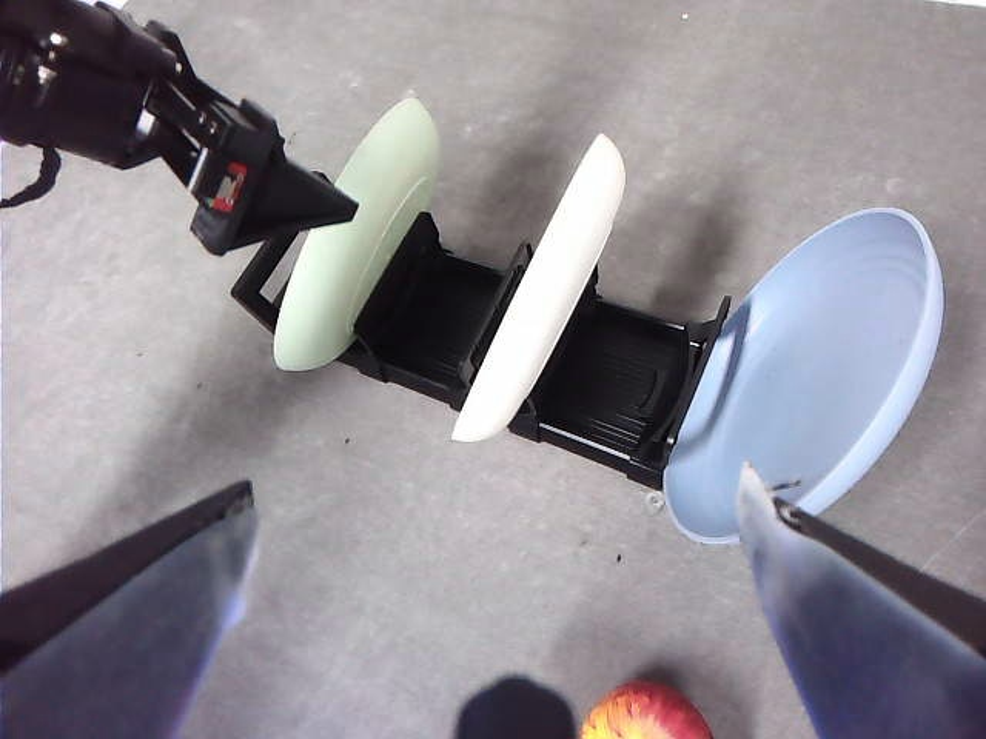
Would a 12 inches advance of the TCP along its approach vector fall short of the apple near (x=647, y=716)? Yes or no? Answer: no
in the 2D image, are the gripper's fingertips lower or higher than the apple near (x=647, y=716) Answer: higher
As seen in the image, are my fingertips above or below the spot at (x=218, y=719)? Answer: above
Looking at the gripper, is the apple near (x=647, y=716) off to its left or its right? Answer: right
